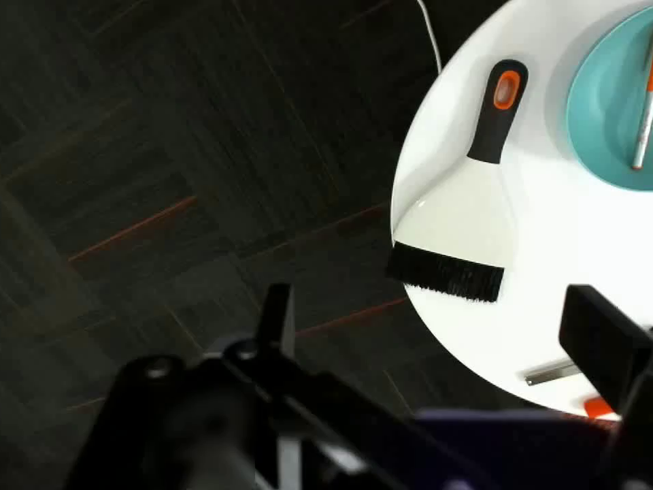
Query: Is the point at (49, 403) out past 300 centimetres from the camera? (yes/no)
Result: No.
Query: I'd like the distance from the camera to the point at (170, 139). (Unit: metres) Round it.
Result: I'd say 1.44 metres.
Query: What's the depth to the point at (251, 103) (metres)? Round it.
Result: Roughly 1.34 metres from the viewpoint.
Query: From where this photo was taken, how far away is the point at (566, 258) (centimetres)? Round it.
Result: 59 centimetres or so.
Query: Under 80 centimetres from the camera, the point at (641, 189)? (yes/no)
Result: Yes.
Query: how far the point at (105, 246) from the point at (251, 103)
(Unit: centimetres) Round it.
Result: Estimated: 74 centimetres.
